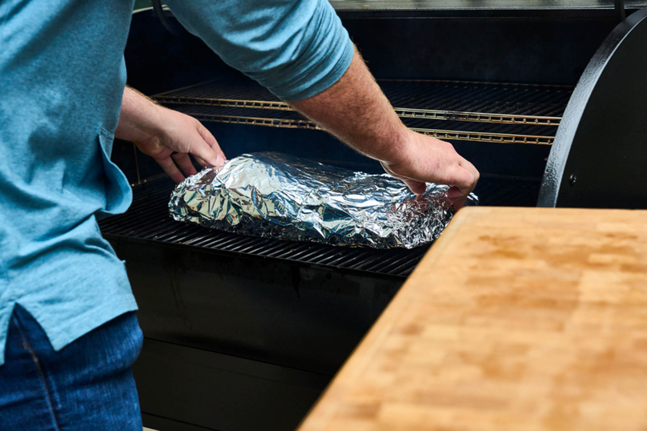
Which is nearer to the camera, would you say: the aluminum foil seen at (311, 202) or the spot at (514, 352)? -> spot at (514, 352)
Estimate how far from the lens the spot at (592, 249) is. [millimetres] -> 712
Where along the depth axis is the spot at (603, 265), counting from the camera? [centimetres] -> 69.8
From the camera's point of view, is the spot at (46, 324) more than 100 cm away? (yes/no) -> no
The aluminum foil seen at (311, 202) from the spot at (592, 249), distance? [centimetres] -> 56.3
